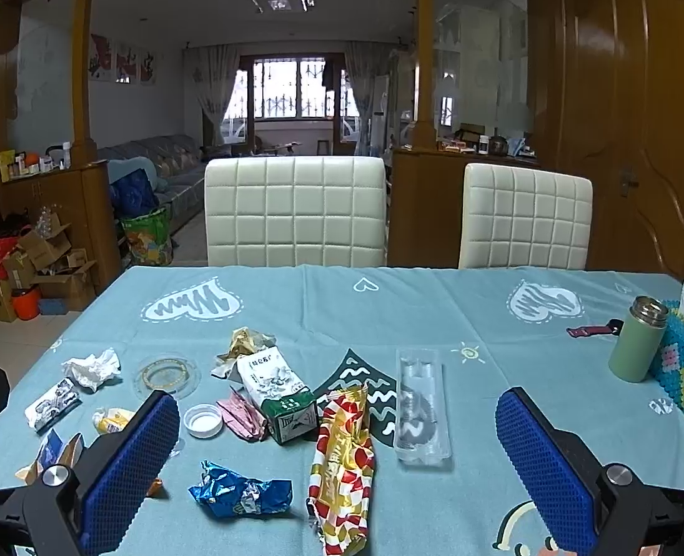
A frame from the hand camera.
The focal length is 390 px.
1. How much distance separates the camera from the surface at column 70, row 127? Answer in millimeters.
2136 mm
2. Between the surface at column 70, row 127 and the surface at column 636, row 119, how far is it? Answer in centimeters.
341 cm
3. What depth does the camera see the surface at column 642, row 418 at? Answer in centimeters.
35 cm
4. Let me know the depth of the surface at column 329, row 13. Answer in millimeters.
3958 mm
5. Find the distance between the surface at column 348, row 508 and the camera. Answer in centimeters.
27 cm
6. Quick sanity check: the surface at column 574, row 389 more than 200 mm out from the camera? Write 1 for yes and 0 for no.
1
